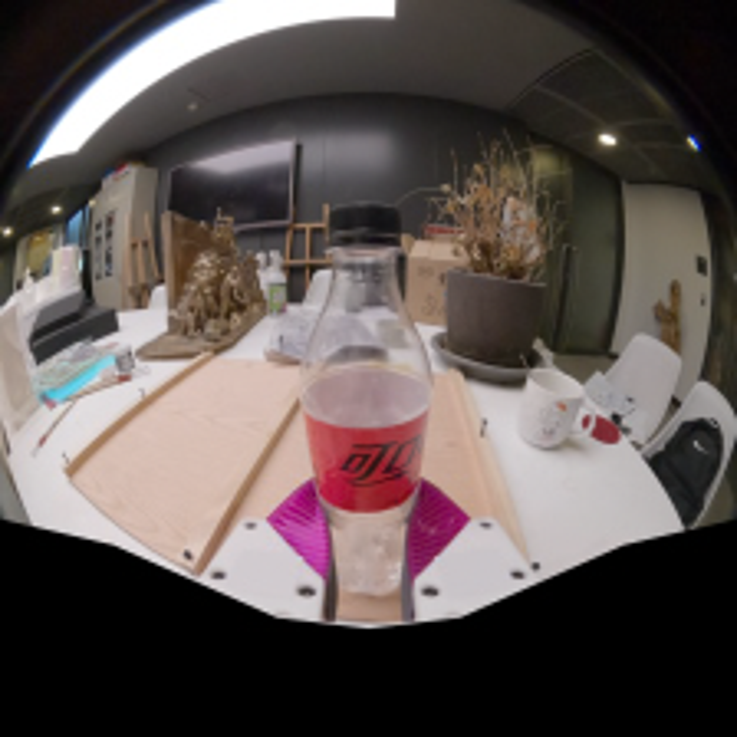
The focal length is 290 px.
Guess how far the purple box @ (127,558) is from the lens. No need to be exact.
not in view

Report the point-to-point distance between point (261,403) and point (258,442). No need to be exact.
0.12 m

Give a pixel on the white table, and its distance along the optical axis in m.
(593,488), 0.25 m

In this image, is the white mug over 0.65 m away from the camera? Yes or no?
no

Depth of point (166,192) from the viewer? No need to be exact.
2.10 m

